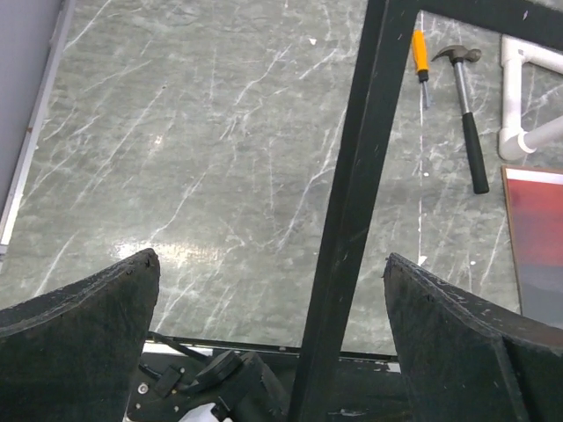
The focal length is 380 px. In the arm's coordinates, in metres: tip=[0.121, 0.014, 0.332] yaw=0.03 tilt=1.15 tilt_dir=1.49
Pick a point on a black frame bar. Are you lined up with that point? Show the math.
Black frame bar: pixel (517, 18)
Where the gripper would land, going straight down: (217, 291)
Error right in the image ≈ 0.141 m
Error up in the image ≈ 0.145 m
Image right, in the arm's axes = (cos(yaw), sin(yaw)) = (cos(0.03), sin(0.03)) = (1.000, 0.030)
Image up, in the arm's axes = (-sin(yaw), cos(yaw)) = (-0.030, 1.000)
Move = error right × image right + error up × image up = 0.141 × (1.000, 0.030) + 0.145 × (-0.030, 1.000) = (0.137, 0.149) m
New position = tip + move = (0.121, 0.014) + (0.137, 0.149) = (0.258, 0.163) m
Length of the move = √(0.137² + 0.149²) = 0.202 m
Lined up (within 0.02 m)? 0.202 ≥ 0.02, so no
